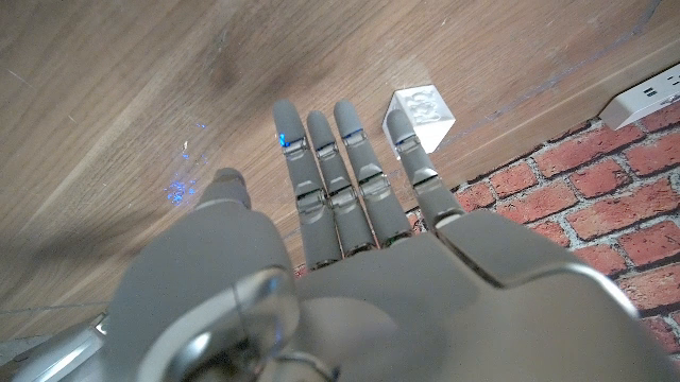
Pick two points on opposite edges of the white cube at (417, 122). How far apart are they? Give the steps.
Real size ≈ 7.5 cm
Edges: (402, 91), (431, 150)
Size in pixels = √((431 − 402)² + (150 − 91)²) = 66 px
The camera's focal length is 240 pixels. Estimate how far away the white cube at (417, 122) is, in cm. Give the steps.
Depth = focal length × real size ÷ size in pixels = 240 × 7.5 ÷ 66 = 27.3 cm
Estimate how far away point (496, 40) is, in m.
0.256
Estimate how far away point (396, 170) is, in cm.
44.0
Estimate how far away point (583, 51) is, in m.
0.322
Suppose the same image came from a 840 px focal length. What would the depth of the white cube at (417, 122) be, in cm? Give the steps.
Depth = focal length × real size ÷ size in pixels = 840 × 7.5 ÷ 66 = 95.5 cm
